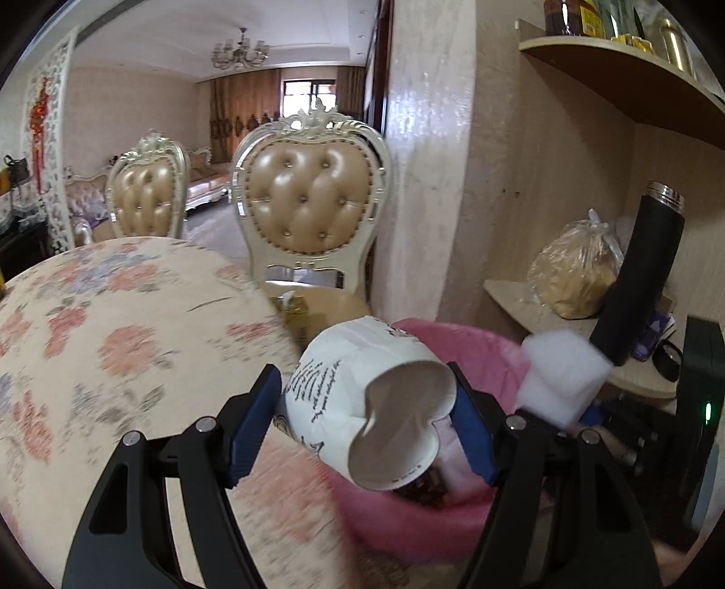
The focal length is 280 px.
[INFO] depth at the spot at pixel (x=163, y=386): 21.2 centimetres
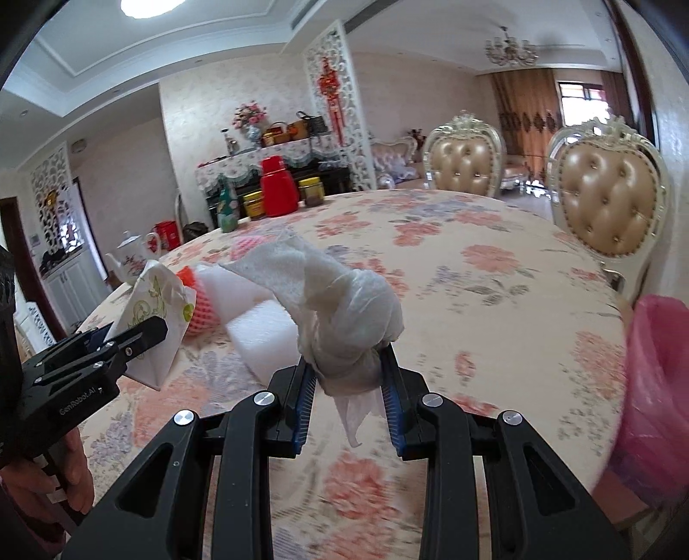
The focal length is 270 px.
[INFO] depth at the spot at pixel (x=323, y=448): 17.0 centimetres
